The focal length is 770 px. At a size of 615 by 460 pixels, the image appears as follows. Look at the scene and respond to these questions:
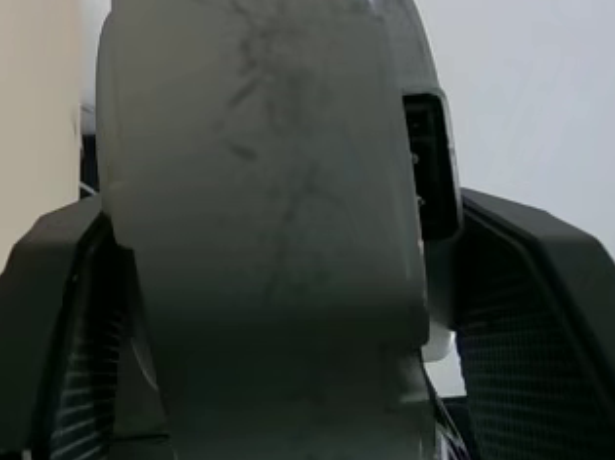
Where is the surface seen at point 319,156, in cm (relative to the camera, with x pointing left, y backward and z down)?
(-0.1, -7.9, -0.7)

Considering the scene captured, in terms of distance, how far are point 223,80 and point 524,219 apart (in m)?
0.036

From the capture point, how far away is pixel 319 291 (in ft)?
0.261

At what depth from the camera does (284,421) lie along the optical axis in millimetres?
87

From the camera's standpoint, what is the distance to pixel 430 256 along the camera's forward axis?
94 millimetres

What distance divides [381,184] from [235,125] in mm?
16

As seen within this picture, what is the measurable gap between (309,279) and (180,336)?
0.015 meters

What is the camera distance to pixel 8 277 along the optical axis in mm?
76

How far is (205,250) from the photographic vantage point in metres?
0.078

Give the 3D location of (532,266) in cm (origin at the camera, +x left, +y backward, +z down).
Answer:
(-2.2, -7.8, 0.3)

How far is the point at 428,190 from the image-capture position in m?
0.092

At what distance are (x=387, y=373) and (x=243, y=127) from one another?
0.098 ft

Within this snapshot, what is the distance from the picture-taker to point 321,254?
79 millimetres

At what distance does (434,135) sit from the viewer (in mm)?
90

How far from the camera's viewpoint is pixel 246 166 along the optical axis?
0.079m

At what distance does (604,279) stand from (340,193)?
26mm

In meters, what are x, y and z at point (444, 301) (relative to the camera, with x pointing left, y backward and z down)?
(-0.016, -0.096, 0.008)

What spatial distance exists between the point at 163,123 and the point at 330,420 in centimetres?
3.7
